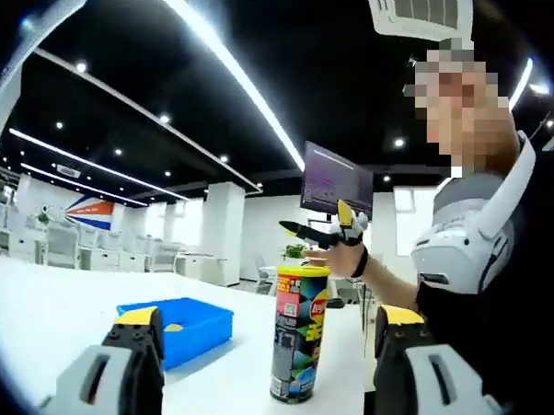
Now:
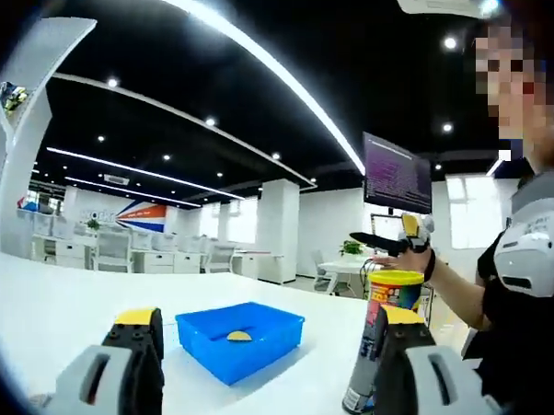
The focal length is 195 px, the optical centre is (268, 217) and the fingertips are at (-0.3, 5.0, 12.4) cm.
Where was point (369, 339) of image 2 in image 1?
[279, 326]
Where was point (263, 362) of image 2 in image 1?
[195, 350]
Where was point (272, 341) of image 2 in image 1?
[201, 330]
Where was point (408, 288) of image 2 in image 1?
[312, 280]
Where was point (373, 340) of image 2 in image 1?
[282, 328]
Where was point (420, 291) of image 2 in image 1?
[326, 283]
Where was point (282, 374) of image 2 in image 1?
[213, 362]
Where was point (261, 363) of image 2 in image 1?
[193, 351]
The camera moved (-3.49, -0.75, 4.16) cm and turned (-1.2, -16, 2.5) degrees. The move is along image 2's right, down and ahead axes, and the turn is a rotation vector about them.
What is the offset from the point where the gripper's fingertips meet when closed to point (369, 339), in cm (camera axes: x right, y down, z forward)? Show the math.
In image 1: (279, 326)
Lens distortion: too large to triangulate
Estimated depth ≈ 16.8 cm
Right of the camera ≈ 11.5 cm
Down from the camera ≈ 13.9 cm
From the fingertips = (right, down, depth) - fingertips = (11.5, 13.9, 16.8) - (-0.3, 5.0, 12.4) = (11.8, 8.9, 4.4) cm
Would the fingertips close on that exact spot? no
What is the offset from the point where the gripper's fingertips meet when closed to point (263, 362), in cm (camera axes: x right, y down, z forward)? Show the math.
In image 1: (195, 350)
Lens distortion: noticeable, but triangulation still works here
With the camera's turn undone = (195, 350) rotated by (1.2, 16, -2.5) degrees = (258, 339)
Disparity in y = 339 - 362 = -23 px
Pixels from centre = 339 - 217 = 122 px
Depth = (focal length * move down - pixels from centre * move ahead) / disparity = (195 * (-0.75) - 122 * 4.16) / (-23) = (-146.25 - 507.52) / (-23) = -653.77 / (-23) = 28.4 cm
Right of the camera ≈ -1.0 cm
Down from the camera ≈ 26.5 cm
From the fingertips = (right, down, depth) - fingertips = (-1.0, 26.5, 28.4) - (-0.3, 5.0, 12.4) = (-0.7, 21.5, 16.0) cm
Would the fingertips close on that exact spot? no
